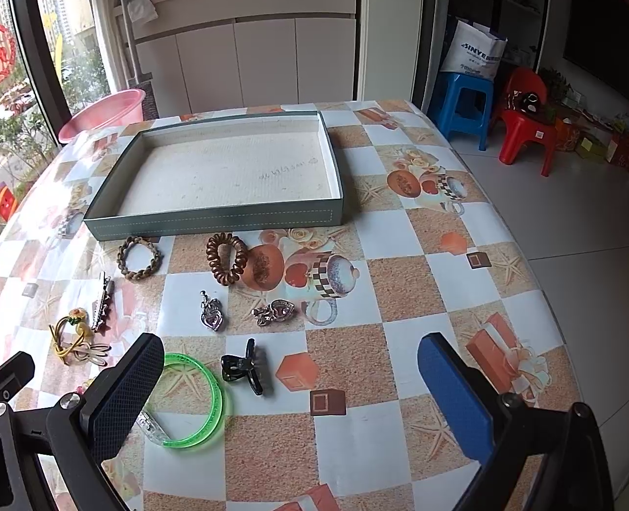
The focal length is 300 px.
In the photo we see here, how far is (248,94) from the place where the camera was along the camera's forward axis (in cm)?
137.2

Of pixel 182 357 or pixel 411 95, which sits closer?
pixel 182 357

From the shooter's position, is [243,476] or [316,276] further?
[316,276]

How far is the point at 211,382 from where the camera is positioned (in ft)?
0.654

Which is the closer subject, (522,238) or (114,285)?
(114,285)

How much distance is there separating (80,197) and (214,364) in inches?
13.46

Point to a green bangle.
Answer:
[195,398]

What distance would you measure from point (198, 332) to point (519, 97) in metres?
2.002

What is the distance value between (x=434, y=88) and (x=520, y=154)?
79.0 cm

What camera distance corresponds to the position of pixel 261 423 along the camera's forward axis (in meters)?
0.188

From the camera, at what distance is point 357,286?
0.264 m

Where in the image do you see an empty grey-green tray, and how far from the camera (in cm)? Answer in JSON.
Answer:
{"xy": [219, 220], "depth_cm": 28.7}

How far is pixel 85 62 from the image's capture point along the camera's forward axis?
0.973m

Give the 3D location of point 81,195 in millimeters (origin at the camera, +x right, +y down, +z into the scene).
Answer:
(-345, -90, 343)

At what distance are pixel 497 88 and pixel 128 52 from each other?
2073 millimetres

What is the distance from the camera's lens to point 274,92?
137.7 centimetres

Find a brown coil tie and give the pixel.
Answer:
[227, 257]

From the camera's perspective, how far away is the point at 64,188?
0.350 m

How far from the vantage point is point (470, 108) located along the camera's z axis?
1.434 meters

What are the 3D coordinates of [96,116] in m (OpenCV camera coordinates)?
(-0.939, -0.609, 0.952)

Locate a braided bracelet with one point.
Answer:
(139, 257)
